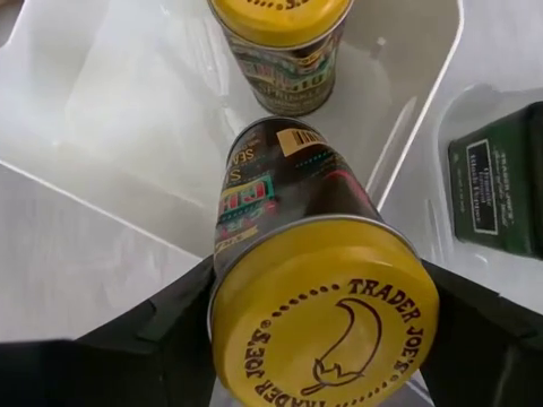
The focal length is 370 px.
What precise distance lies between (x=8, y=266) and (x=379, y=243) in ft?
0.85

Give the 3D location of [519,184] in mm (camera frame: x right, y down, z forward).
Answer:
(94, -7, 136)

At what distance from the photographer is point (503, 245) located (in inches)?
5.98

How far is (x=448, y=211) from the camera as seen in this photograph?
0.694ft

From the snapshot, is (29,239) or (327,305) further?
(29,239)

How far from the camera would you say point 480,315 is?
0.216ft

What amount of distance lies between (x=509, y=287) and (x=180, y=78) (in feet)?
0.76

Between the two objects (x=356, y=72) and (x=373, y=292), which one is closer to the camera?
(x=373, y=292)

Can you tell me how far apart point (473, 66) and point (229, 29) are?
16.3 centimetres

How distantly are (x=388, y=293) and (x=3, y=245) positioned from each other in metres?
0.26

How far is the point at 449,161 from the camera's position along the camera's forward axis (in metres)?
0.20

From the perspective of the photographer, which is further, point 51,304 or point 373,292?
point 51,304

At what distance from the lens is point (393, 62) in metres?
0.21

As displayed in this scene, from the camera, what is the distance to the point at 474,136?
6.80 inches

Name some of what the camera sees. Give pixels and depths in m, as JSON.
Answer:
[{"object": "yellow lid", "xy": [324, 311], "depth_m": 0.068}]

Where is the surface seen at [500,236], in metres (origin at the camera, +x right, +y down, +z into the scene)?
(0.098, 0.014, 0.154)

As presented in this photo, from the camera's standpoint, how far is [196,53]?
8.82 inches

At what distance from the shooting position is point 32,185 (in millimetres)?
239
